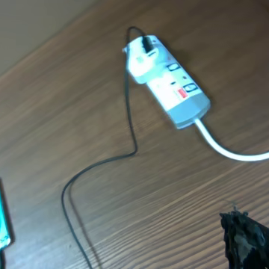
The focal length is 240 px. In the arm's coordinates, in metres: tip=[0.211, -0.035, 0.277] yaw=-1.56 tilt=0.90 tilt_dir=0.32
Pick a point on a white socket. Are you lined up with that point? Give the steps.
White socket: pixel (167, 86)
Spot straight below the gripper: (184, 235)
Gap right in the picture ≈ 0.002 m
Gap up in the picture ≈ 0.236 m
Picture right, in the arm's axes = (cos(yaw), sin(yaw)) = (cos(-1.56), sin(-1.56)) = (0.011, -1.000)
Picture up, in the arm's axes = (-sin(yaw), cos(yaw)) = (1.000, 0.011)
Move = gap right × picture right + gap up × picture up = 0.002 × (0.011, -1.000) + 0.236 × (1.000, 0.011) = (0.236, 0.001) m
Goal = tip + move = (0.211, -0.035) + (0.236, 0.001) = (0.447, -0.034) m
Distance to move = √(0.236² + 0.001²) = 0.236 m
Lined up (within 0.02 m)? 0.236 ≥ 0.02, so no
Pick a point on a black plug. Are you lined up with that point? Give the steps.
Black plug: pixel (145, 45)
Spot straight below the gripper: (184, 235)
Gap right in the picture ≈ -0.024 m
Gap up in the picture ≈ 0.301 m
Picture right, in the arm's axes = (cos(yaw), sin(yaw)) = (cos(-1.56), sin(-1.56)) = (0.011, -1.000)
Picture up, in the arm's axes = (-sin(yaw), cos(yaw)) = (1.000, 0.011)
Move = gap right × picture right + gap up × picture up = -0.024 × (0.011, -1.000) + 0.301 × (1.000, 0.011) = (0.301, 0.027) m
Goal = tip + move = (0.211, -0.035) + (0.301, 0.027) = (0.512, -0.008) m
Distance to move = √(0.301² + 0.027²) = 0.302 m
Lined up (within 0.02 m)? 0.302 ≥ 0.02, so no
